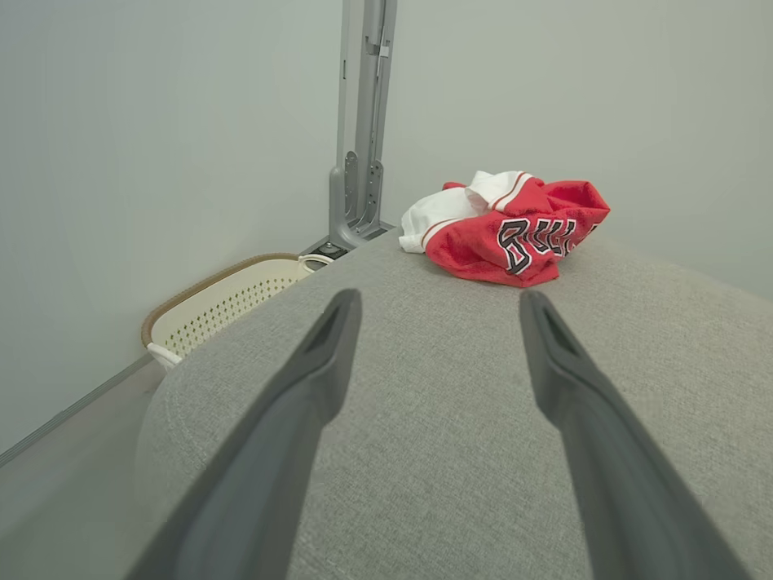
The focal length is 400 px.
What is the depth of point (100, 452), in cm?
49.4
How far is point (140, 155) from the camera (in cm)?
46.0
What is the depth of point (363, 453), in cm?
21.8
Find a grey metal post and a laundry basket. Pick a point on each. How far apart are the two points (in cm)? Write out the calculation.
Grey metal post: at (364, 123), depth ~ 83.5 cm
Laundry basket: at (225, 303), depth ~ 65.0 cm
Difference across the image ~ 42.0 cm
Depth difference = 83.5 - 65.0 = 18.5 cm
Total distance = sqrt(difference across the image**2 + depth difference**2) = sqrt(42.0**2 + 18.5**2) = 45.9 cm
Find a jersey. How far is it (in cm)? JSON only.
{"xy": [513, 233], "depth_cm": 34.2}
